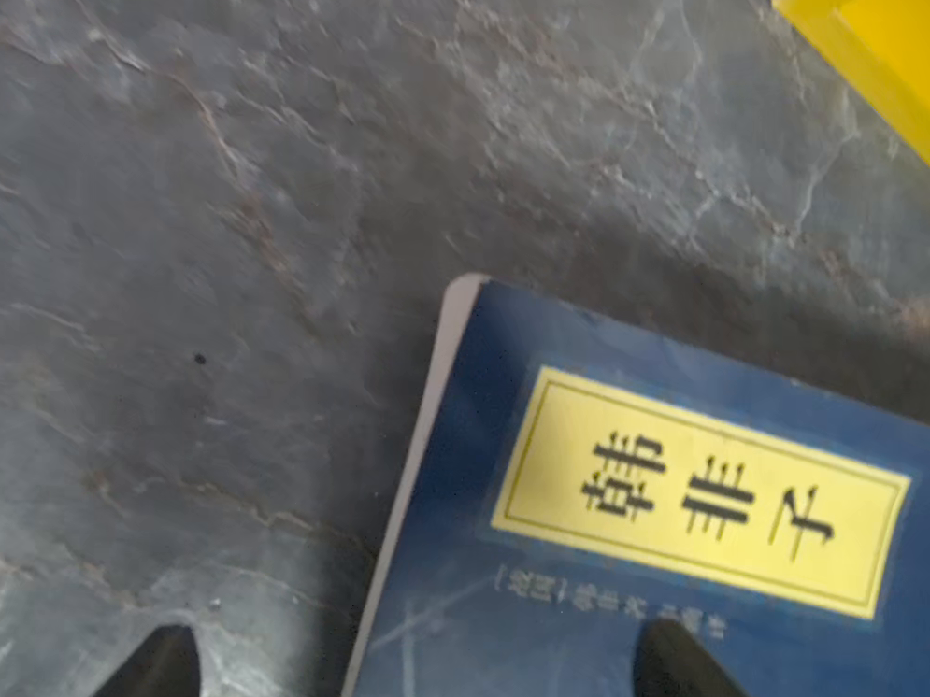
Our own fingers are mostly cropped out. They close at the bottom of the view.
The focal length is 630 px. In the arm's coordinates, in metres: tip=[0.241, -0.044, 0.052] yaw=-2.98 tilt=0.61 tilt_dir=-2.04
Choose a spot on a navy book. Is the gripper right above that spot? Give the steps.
Navy book: at (908, 583)
Where the gripper would land: (320, 563)
Gap right in the image ~ 0.118 m
Gap up in the image ~ -0.005 m
Image right, in the arm's axes = (cos(yaw), sin(yaw)) = (cos(-2.98), sin(-2.98)) = (-0.987, -0.161)
Image up, in the arm's axes = (-sin(yaw), cos(yaw)) = (0.161, -0.987)
Move = gap right * image right + gap up * image up = 0.118 * (-0.987, -0.161) + (-0.005) * (0.161, -0.987) = (-0.117, -0.014) m
Target = tip + move = (0.241, -0.044) + (-0.117, -0.014) = (0.124, -0.058) m
Length of the move = sqrt((-0.117)**2 + (-0.014)**2) = 0.118 m
Lined up (within 0.02 m)? 0.118 >= 0.02, so no
